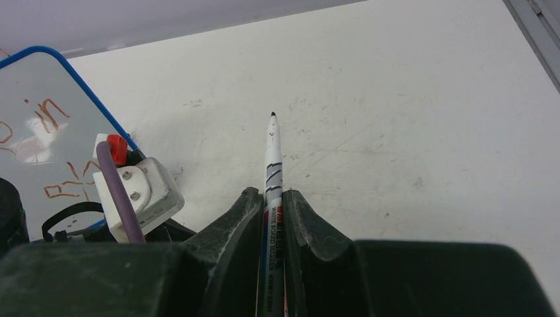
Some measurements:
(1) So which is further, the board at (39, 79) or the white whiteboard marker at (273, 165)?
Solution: the board
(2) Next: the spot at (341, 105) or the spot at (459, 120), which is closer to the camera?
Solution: the spot at (459, 120)
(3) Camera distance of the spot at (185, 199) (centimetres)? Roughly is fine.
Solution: about 40 cm
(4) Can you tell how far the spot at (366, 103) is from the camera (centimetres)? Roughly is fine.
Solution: about 41 cm
